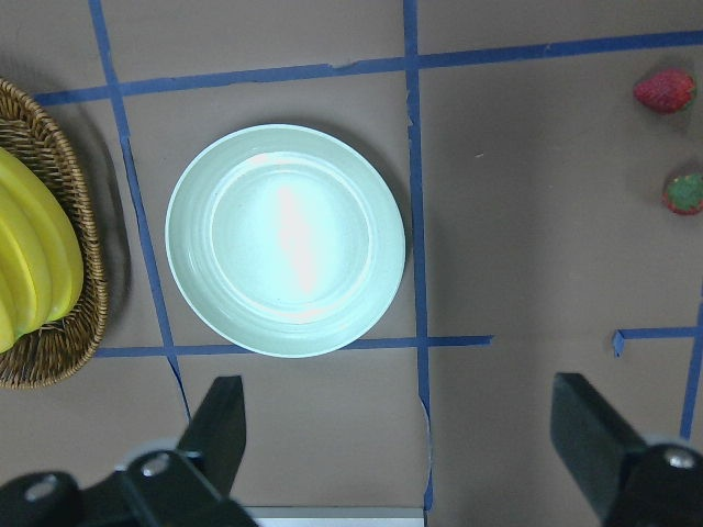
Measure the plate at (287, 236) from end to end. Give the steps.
Physical size: about 19.6 cm
Endpoints: (166, 240), (404, 240)
Apparent size = 404 - 166 = 238 px
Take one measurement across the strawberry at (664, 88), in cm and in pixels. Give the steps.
Physical size: about 3.0 cm
Endpoints: (657, 73), (676, 111)
Apparent size = sqrt((676 - 657)^2 + (111 - 73)^2) = 42 px
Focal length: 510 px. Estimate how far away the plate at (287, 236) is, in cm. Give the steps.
Distance = focal length * physical size / apparent size = 510 * 19.6 / 238 = 42.0 cm
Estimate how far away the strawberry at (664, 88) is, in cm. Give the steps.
Distance = focal length * physical size / apparent size = 510 * 3.0 / 42 = 36.4 cm
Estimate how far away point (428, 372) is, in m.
0.473
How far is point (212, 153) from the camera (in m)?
0.398
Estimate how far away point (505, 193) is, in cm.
41.4
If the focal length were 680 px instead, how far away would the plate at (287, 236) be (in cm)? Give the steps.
Distance = focal length * physical size / apparent size = 680 * 19.6 / 238 = 56.0 cm
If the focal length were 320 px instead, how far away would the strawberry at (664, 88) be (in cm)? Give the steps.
Distance = focal length * physical size / apparent size = 320 * 3.0 / 42 = 22.9 cm
